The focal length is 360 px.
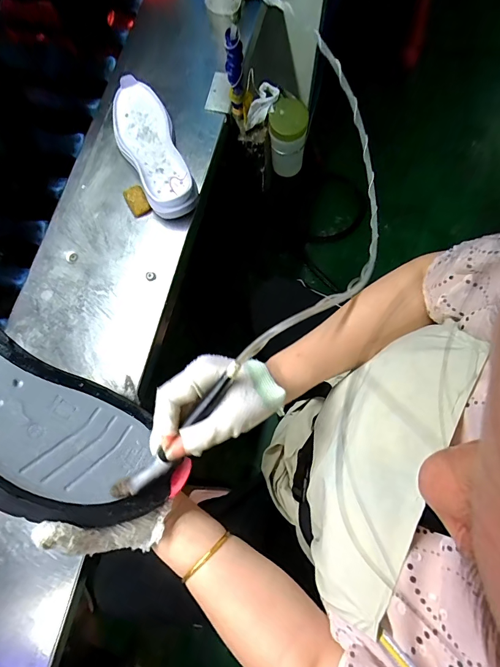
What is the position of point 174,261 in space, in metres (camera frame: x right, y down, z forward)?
(-0.121, -0.116, 0.581)

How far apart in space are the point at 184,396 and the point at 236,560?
0.175m

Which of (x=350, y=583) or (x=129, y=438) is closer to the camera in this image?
(x=350, y=583)

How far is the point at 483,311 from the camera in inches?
10.01

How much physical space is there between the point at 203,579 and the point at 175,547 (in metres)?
0.038

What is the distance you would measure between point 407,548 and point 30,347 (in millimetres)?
563

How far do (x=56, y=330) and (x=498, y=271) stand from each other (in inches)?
22.52

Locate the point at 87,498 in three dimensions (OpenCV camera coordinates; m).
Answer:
(-0.140, 0.142, 0.311)

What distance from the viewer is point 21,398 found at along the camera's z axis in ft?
1.069

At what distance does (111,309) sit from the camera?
0.570 m

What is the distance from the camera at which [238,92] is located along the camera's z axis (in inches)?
23.87

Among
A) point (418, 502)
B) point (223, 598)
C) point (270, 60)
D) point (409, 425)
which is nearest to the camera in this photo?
point (418, 502)

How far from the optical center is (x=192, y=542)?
0.342 meters

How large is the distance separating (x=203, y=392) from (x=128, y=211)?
0.420m

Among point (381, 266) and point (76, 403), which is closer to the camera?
point (76, 403)

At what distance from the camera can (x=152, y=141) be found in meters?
0.614

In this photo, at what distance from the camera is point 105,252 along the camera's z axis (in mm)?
592

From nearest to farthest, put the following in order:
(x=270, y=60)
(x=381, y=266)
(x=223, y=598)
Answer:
(x=223, y=598)
(x=270, y=60)
(x=381, y=266)

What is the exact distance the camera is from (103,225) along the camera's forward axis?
605 millimetres

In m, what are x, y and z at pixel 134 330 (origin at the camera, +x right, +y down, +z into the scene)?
(-0.179, -0.005, 0.559)

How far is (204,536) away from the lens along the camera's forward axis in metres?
0.353

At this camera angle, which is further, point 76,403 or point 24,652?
point 24,652

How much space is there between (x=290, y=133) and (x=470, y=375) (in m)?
0.608
